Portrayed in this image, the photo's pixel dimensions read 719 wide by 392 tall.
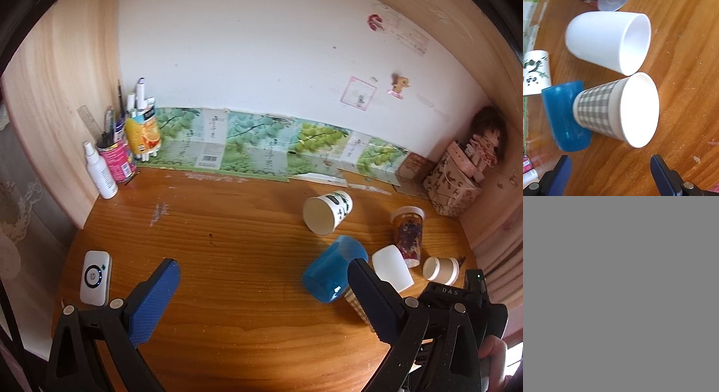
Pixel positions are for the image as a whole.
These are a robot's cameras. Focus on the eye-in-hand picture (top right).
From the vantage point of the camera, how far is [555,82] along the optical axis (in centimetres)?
25.7

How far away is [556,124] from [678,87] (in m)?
0.164

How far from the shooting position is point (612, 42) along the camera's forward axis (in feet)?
0.389

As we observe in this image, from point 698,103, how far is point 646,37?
9.0 cm

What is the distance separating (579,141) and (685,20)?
8.10 inches

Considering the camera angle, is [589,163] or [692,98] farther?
[589,163]

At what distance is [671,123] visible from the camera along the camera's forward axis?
0.514 feet

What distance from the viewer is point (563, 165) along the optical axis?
0.294 ft

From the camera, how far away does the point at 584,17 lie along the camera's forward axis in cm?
13.7

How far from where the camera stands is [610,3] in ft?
0.462

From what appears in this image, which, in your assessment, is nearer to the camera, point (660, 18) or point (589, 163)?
point (660, 18)

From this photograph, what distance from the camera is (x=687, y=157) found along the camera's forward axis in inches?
5.90

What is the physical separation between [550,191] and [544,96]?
0.478ft

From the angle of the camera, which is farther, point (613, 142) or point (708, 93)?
point (613, 142)

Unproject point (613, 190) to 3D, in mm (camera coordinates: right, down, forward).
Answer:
(-12, 172, 226)

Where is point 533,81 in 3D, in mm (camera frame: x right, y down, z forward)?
(-149, -33, 211)

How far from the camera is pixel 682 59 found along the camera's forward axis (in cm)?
14.0
